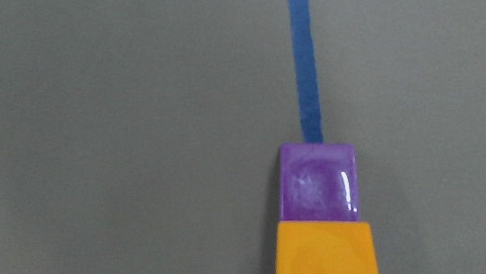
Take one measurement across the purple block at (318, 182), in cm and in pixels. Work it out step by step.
True size: about 3.2 cm
Edges: (280, 182), (357, 182)
Apparent size = 357 - 280 = 77 px
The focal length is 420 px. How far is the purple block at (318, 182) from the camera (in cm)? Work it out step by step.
Distance = focal length * true size / apparent size = 420 * 3.2 / 77 = 17.5 cm
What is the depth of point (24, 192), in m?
0.193
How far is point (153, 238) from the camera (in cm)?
19.3
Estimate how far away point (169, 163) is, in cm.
19.5
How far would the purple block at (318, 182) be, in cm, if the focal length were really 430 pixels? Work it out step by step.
Distance = focal length * true size / apparent size = 430 * 3.2 / 77 = 17.9 cm
